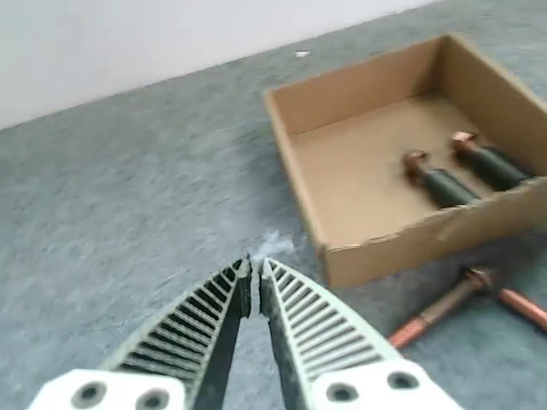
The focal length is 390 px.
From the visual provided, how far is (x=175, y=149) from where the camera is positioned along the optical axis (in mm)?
370

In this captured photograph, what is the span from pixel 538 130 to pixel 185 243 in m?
0.24

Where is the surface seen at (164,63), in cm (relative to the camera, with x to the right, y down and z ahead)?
(-12.7, -16.4, 44.9)

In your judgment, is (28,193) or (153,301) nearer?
(153,301)

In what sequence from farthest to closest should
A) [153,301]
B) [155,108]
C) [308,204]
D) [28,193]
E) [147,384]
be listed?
[155,108] → [28,193] → [153,301] → [308,204] → [147,384]

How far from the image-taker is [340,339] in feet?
0.28

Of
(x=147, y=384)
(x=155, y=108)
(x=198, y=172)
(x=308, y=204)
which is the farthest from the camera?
(x=155, y=108)

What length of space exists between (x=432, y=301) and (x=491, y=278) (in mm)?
33

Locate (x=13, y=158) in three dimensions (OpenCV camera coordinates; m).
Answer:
(-0.289, -0.052, 0.429)

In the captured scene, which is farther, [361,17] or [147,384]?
[361,17]

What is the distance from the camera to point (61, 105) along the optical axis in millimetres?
471

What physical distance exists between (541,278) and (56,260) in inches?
13.30

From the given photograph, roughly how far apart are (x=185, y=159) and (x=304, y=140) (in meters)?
0.11

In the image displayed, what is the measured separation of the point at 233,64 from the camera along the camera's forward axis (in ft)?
1.47

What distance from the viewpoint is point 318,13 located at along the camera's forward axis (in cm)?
42.8

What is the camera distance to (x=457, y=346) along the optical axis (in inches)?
7.96

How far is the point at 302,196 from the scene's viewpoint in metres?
0.22

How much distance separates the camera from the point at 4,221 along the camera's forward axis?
360 millimetres

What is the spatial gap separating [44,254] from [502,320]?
333mm

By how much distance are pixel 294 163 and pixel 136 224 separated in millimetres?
153

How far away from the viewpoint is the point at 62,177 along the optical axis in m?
0.38

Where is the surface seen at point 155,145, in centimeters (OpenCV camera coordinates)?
(-11.7, -5.9, 38.1)

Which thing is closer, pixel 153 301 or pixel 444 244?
pixel 444 244
